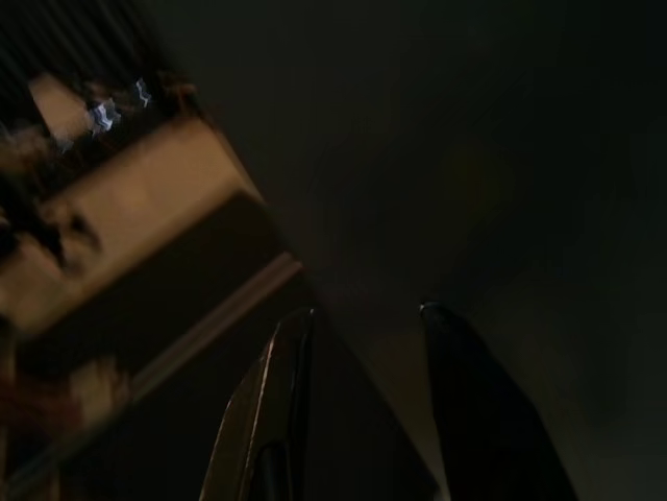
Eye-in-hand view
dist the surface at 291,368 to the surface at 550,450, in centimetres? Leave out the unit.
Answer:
4.5
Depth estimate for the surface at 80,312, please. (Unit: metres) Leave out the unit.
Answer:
0.849
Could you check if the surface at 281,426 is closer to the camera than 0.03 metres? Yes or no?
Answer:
no
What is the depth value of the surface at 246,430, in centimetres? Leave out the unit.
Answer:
6.8
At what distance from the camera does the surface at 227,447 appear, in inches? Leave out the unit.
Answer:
2.6
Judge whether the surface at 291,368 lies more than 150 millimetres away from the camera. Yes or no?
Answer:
no
